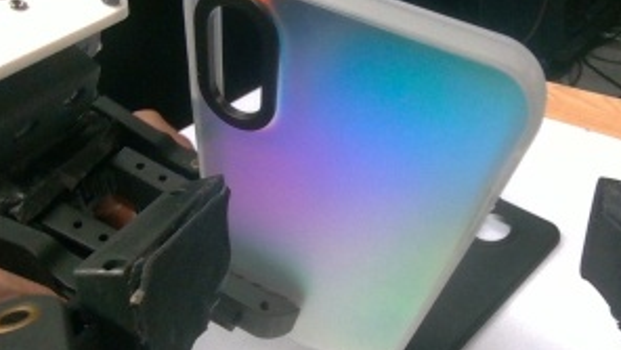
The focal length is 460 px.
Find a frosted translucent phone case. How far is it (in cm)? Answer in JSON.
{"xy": [368, 162], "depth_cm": 12.2}
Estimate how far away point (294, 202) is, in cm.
13.9
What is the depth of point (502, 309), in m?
0.30
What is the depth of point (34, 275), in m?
0.15
